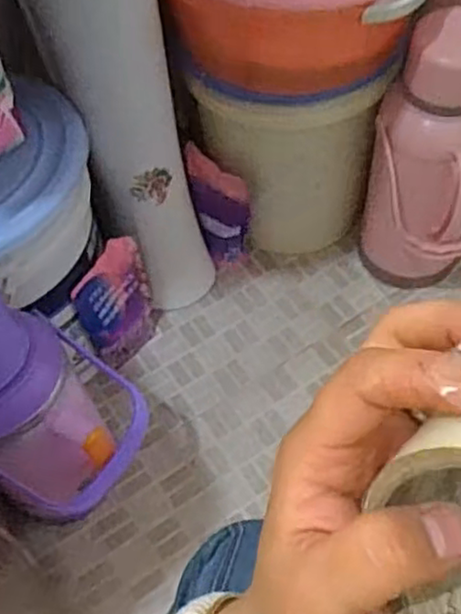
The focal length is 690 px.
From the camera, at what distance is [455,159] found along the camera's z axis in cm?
82.3

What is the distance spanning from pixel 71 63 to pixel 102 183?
5.94 inches

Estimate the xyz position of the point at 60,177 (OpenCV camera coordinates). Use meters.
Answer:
(-0.188, -0.144, 0.778)

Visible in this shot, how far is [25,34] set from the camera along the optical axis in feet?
2.56

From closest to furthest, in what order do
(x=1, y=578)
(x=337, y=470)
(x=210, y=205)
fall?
(x=337, y=470) → (x=1, y=578) → (x=210, y=205)

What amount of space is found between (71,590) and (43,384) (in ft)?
1.02

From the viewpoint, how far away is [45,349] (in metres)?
0.72

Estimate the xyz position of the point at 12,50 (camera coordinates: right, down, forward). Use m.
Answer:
(-0.242, -0.285, 0.782)

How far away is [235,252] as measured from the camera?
1.10m

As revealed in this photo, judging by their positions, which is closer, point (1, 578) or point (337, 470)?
point (337, 470)

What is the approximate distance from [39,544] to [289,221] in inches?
22.26

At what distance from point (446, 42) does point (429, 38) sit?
0.02 metres

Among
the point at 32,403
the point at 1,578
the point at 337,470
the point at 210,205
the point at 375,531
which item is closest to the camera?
the point at 375,531

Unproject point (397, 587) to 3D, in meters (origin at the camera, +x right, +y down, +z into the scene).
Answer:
(0.043, 0.073, 0.176)

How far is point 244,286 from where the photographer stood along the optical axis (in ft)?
3.61

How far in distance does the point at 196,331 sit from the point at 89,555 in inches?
14.13

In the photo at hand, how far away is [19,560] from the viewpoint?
828 mm

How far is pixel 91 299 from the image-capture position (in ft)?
2.98

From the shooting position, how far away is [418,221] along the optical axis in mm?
954

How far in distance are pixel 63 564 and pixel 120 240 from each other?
1.386 feet

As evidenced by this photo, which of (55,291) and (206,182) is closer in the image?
(55,291)

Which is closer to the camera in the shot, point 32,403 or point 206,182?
point 32,403

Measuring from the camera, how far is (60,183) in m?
0.78
